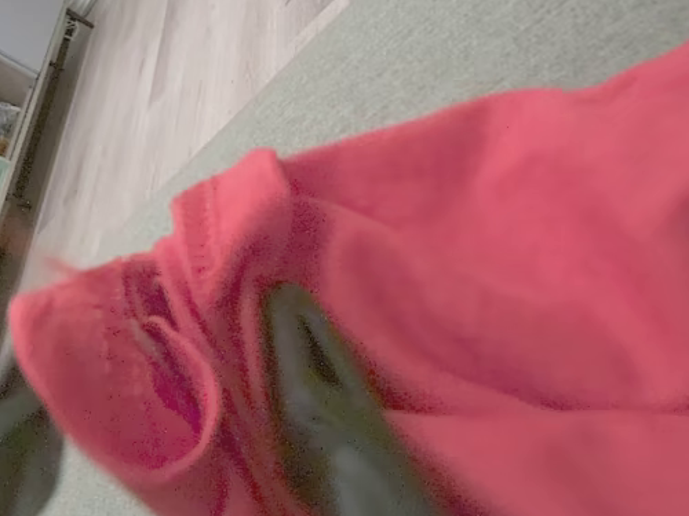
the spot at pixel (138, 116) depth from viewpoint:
1.79 m
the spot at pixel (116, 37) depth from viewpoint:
2.39 m
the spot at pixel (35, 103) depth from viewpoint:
2.43 m
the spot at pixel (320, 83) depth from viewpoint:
0.31 m
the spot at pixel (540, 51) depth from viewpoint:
0.21 m
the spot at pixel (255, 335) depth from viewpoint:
0.10 m
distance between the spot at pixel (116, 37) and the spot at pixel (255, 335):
2.57 m
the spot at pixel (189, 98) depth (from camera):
1.54 m
